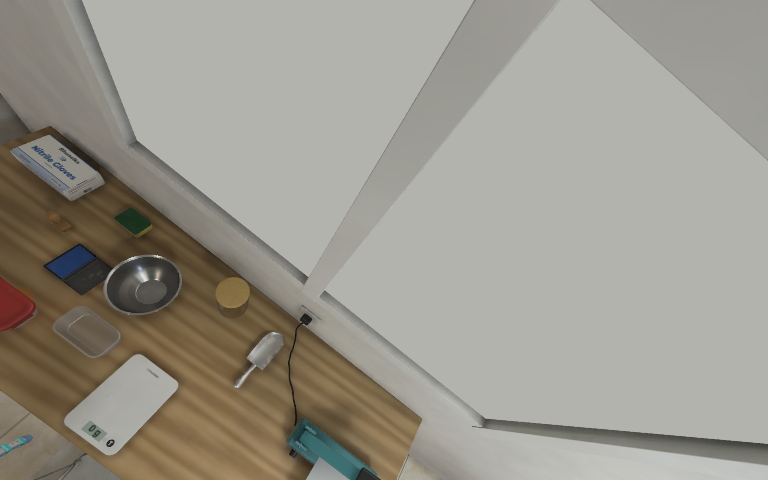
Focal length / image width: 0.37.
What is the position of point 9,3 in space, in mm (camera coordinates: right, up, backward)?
(-822, 519, -668)

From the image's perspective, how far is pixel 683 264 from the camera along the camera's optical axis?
30.1 cm

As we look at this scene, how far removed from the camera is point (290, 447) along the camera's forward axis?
101.6 centimetres

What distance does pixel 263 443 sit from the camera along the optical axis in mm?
992

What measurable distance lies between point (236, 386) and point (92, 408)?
366 millimetres

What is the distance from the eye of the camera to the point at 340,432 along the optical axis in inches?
42.97

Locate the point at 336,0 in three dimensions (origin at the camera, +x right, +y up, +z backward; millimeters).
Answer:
(-47, 237, -302)

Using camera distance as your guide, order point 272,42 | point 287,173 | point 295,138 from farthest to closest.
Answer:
point 287,173 > point 295,138 > point 272,42

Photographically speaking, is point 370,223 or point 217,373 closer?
point 370,223

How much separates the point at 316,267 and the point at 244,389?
65.0 cm

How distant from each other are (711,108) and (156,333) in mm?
1315

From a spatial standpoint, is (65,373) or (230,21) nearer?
(230,21)

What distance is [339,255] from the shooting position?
593mm

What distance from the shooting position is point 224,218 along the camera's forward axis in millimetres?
798

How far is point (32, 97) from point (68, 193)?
34.3 centimetres

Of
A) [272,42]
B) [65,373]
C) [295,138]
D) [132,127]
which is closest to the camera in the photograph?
[272,42]

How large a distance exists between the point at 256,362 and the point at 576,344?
1.004 meters

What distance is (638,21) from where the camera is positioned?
0.629ft

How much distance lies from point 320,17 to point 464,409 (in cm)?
91.7

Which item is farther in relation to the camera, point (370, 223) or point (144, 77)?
point (144, 77)

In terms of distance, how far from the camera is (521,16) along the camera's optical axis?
21.7 cm

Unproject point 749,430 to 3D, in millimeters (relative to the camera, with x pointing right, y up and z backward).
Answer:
(478, -249, -399)

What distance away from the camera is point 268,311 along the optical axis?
1.167 meters
